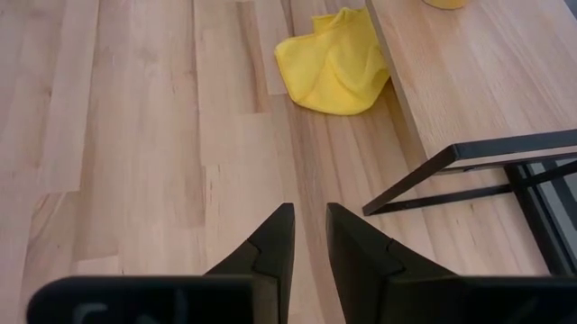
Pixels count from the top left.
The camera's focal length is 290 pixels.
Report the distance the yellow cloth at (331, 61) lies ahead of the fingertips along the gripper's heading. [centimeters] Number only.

34.1

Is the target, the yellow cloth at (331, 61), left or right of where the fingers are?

right

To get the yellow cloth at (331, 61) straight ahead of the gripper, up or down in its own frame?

up

